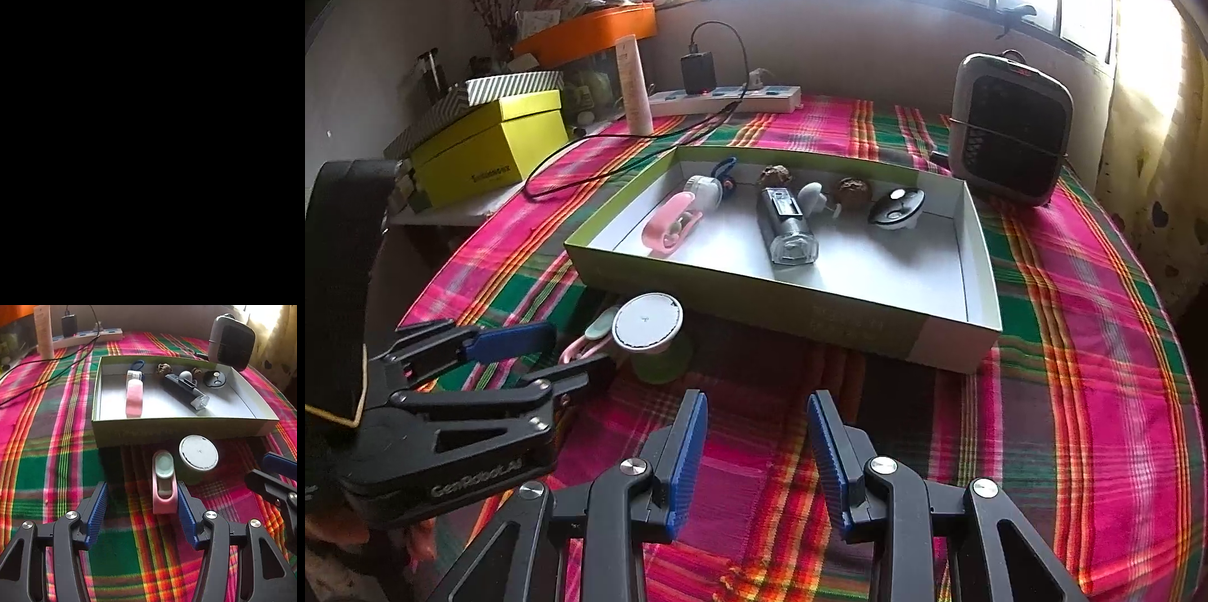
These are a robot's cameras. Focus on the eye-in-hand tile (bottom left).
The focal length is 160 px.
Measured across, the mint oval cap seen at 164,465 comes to 0.015 m.
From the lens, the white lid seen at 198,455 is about 0.115 m away.
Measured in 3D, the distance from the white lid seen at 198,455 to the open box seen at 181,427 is 0.034 m.
